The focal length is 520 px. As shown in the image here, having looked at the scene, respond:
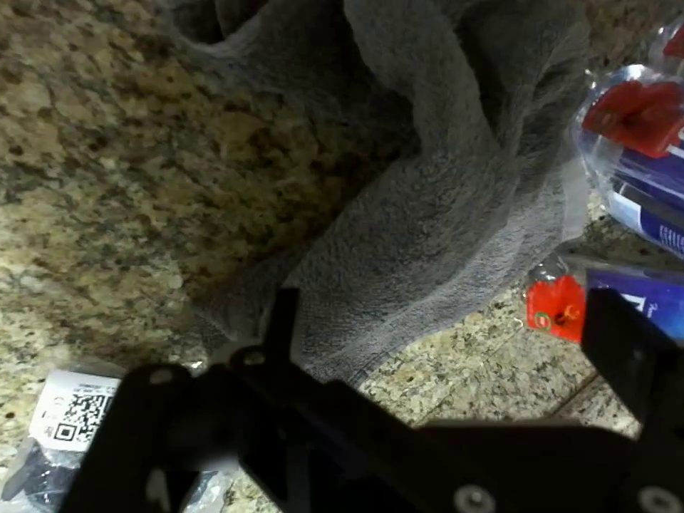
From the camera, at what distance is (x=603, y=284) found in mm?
376

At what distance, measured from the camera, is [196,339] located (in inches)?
13.86

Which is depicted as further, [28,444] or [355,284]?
[28,444]

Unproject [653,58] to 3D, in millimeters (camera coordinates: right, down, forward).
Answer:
(206, -131, 344)

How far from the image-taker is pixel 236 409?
0.113 metres

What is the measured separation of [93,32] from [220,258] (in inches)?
5.49

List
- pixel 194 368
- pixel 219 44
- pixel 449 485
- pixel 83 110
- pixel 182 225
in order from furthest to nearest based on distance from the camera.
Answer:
1. pixel 194 368
2. pixel 182 225
3. pixel 83 110
4. pixel 219 44
5. pixel 449 485

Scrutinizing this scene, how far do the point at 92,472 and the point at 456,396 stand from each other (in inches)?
18.11

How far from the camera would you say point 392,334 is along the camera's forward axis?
15.26 inches

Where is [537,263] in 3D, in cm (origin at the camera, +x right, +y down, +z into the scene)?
(15.1, 0.5, 40.2)

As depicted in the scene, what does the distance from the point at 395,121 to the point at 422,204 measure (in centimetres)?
8.0

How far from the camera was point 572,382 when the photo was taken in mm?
573

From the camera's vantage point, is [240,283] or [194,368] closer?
[240,283]

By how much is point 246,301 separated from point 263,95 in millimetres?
116

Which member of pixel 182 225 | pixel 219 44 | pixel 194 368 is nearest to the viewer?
pixel 219 44

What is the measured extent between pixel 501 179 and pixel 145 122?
18.1 centimetres

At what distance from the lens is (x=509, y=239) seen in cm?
36.1

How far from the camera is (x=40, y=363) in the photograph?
0.319m

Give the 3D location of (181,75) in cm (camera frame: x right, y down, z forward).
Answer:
(-8.1, -9.1, 26.5)

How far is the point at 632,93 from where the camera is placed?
0.325 meters

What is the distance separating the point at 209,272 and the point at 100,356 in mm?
88

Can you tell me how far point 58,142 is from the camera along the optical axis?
0.854 feet
